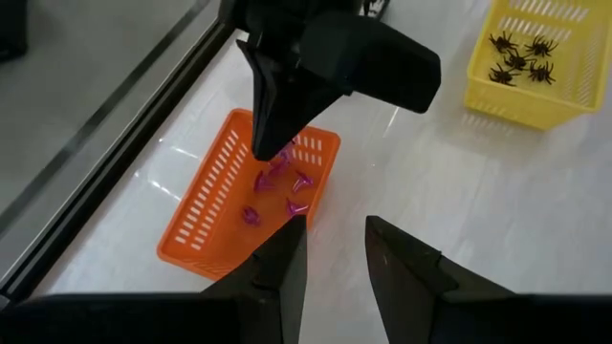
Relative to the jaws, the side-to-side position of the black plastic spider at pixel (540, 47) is 26.1 cm to the right.
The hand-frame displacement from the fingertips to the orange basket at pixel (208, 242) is 10.9 cm to the left, 11.0 cm down and 16.7 cm forward.
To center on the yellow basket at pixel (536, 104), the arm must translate right.
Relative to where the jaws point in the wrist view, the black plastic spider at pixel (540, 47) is 7.4 cm up.
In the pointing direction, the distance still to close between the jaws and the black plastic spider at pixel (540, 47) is 29.4 cm.
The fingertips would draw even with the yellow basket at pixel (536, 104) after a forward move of 19.5 cm.
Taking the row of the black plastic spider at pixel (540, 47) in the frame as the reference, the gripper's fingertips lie below it.
